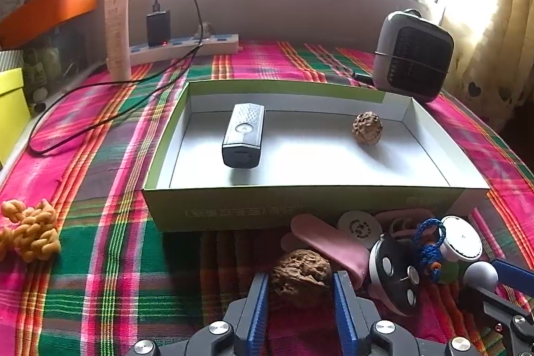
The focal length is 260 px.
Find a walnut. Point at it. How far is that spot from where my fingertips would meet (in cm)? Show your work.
Where the fingertips would meet: at (300, 280), depth ≈ 13.1 cm
Walnut: at (301, 275), depth ≈ 11.3 cm
Forward = object depth − fingertip depth = 11.3 − 13.1 = -1.8 cm
Right of the fingertips ≈ 0.1 cm
Down from the fingertips ≈ -0.7 cm
Distance = √(forward² + right² + down²) = √((-1.8)² + 0.1² + (-0.7)²) = 1.9 cm
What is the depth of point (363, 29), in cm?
52.6
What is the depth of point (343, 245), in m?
0.126
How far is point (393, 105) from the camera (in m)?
0.254
